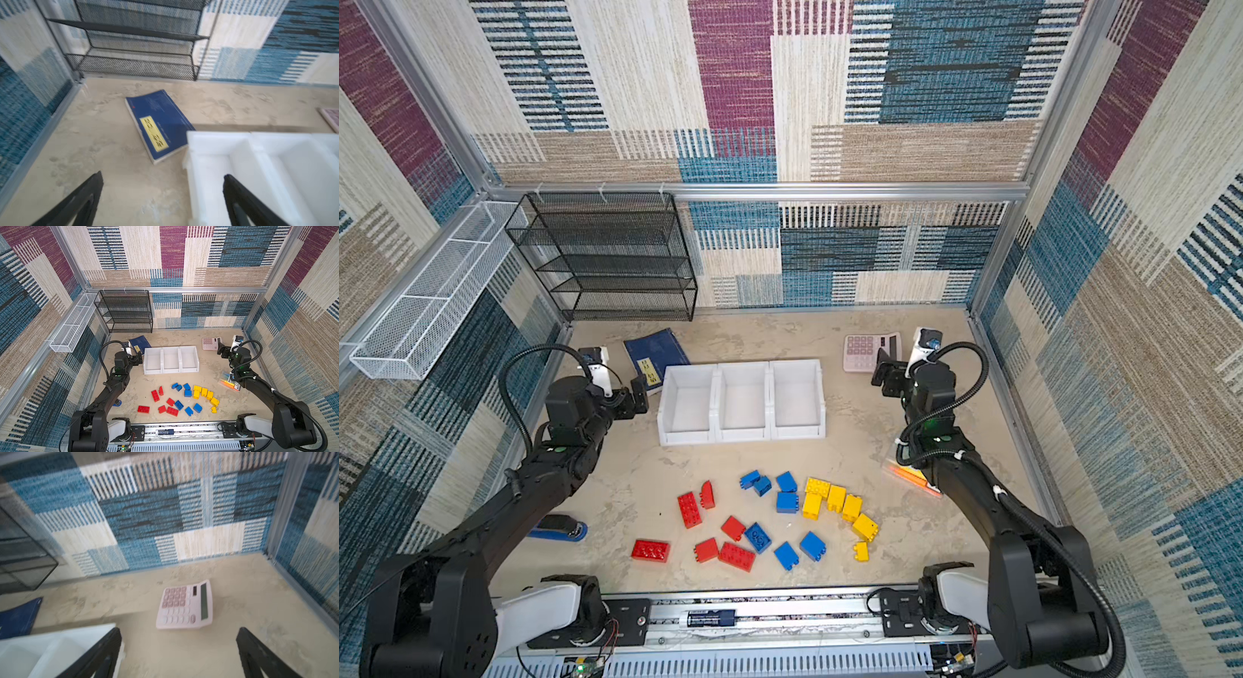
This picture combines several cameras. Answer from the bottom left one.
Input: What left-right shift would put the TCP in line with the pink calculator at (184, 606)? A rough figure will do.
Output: 16 mm to the right
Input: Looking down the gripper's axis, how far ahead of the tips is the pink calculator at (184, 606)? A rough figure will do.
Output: About 182 mm
